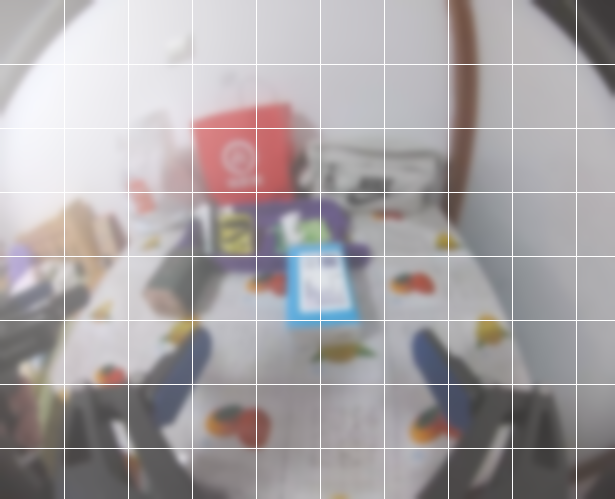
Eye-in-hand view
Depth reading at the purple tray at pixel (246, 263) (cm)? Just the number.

41.3

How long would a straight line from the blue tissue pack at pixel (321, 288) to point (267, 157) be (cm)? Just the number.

35.9

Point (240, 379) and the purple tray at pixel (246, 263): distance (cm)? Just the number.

20.9

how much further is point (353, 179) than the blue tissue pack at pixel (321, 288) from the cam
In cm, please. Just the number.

20.9

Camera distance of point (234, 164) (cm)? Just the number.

51.8

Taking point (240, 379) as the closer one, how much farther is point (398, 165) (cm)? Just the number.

23.9

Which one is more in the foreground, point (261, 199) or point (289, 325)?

point (289, 325)

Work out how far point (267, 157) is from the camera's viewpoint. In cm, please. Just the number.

50.6

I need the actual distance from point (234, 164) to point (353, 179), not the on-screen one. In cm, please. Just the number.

28.9

